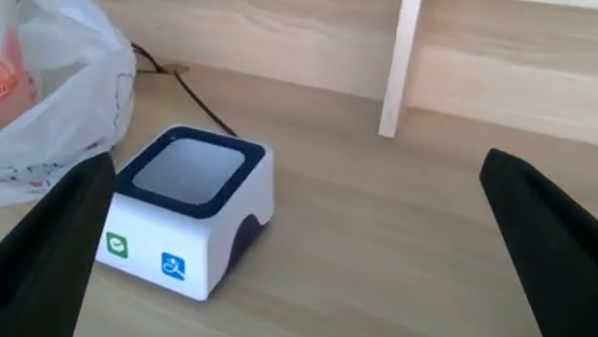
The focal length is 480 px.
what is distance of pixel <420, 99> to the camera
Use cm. About 58.5 cm
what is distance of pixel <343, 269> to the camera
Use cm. About 33.9 cm
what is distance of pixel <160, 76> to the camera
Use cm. About 64.4 cm
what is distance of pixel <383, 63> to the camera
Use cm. About 58.1 cm
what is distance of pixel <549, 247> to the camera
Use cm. About 9.5 cm
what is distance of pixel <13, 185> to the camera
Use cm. About 36.9 cm
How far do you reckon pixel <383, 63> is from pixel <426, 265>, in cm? About 30.3 cm
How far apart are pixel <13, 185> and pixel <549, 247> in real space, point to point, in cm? About 39.1 cm
